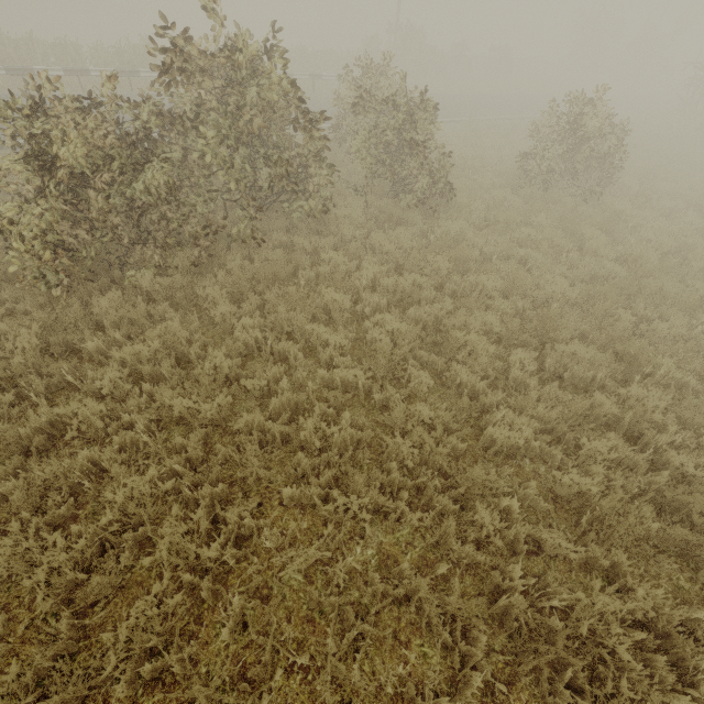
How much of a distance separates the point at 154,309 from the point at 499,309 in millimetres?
5935

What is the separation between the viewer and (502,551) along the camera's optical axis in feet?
12.4

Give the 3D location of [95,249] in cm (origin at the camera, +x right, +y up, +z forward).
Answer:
(-455, 182, 624)

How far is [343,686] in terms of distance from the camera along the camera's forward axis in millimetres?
2918

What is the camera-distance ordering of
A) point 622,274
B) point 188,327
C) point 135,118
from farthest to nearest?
point 622,274
point 135,118
point 188,327

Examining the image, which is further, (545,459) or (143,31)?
(143,31)

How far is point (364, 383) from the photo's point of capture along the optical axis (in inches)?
197

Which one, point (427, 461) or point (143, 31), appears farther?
point (143, 31)

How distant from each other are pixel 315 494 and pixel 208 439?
164 centimetres

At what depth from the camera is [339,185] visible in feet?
31.6

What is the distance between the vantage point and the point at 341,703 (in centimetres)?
285

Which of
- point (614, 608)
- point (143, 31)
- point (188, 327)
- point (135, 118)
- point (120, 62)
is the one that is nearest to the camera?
point (614, 608)

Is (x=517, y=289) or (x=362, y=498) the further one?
(x=517, y=289)

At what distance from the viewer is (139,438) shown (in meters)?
4.07

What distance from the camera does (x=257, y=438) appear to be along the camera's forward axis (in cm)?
437

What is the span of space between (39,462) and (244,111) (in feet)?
19.3

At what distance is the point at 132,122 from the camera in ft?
20.4

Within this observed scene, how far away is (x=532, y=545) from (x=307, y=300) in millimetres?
4716

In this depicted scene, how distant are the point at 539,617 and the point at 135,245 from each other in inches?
308

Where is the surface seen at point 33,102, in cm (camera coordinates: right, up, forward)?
(-433, 339, 479)

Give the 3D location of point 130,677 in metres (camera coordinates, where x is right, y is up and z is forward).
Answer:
(-1.73, -2.54, 2.75)

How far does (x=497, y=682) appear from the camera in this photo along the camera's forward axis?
2.91 meters

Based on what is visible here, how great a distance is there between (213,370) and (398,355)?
2.62 metres
